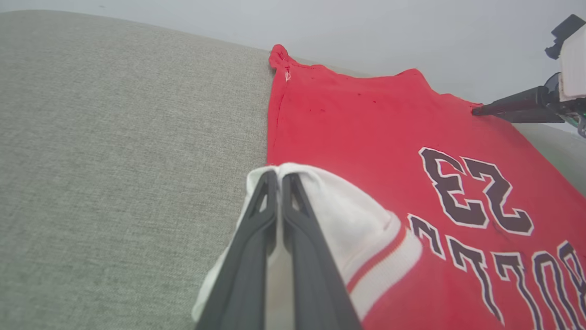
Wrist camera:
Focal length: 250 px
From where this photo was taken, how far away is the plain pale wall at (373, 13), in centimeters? 48.5cm
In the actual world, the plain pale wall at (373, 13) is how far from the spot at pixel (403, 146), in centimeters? 37.0cm
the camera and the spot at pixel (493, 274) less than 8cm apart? no
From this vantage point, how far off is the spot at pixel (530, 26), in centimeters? 48.9cm
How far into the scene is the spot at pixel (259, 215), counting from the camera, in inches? 3.1in
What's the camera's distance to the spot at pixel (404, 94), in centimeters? 32.4cm
